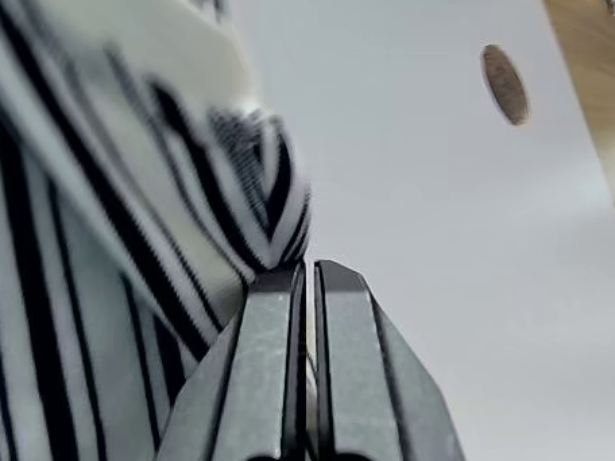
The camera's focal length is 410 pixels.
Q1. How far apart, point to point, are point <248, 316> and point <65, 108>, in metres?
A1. About 0.064 m.

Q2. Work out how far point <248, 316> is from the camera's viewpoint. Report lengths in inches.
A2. About 3.2 in.

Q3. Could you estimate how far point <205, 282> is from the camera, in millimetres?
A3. About 97 mm.

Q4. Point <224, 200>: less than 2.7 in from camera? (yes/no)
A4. No.

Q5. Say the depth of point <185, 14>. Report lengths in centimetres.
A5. About 11.1 cm.

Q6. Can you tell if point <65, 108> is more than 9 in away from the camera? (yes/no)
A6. No.

